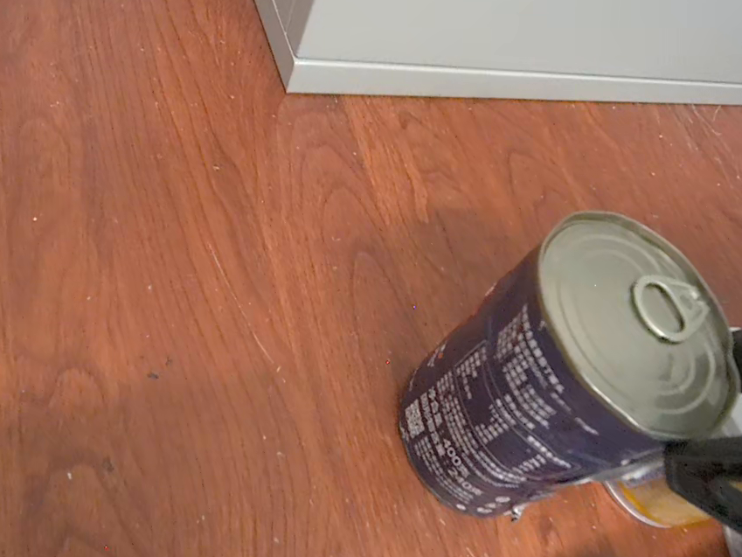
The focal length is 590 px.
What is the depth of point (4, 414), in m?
0.20
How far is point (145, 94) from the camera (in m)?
0.29
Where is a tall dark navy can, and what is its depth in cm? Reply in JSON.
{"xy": [585, 369], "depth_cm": 16.8}
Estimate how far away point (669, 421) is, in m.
0.17
